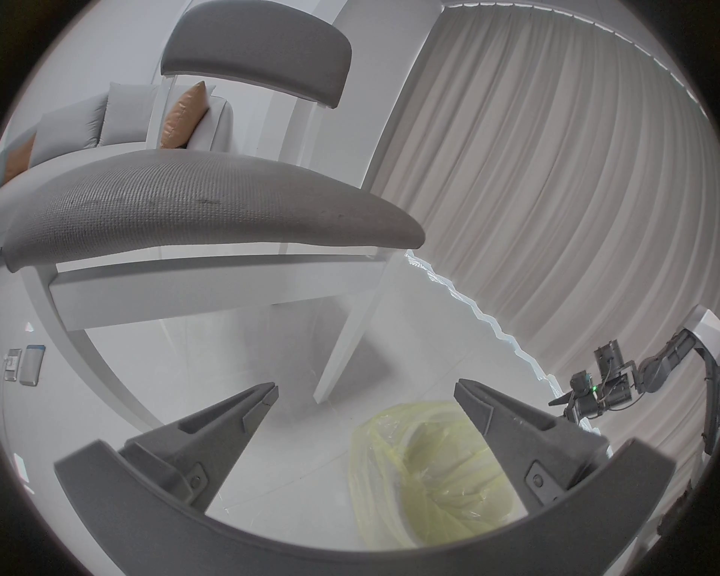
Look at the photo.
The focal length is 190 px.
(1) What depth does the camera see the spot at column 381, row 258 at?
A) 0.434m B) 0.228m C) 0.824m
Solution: B
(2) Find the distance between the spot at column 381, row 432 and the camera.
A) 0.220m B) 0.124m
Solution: A
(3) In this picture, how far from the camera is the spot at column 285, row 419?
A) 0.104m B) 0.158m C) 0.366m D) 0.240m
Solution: C
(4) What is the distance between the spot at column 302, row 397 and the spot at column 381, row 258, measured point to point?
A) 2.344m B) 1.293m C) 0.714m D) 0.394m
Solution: D
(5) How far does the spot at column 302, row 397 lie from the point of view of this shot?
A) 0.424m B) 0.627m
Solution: A
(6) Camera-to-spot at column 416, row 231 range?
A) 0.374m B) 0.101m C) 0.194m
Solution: C
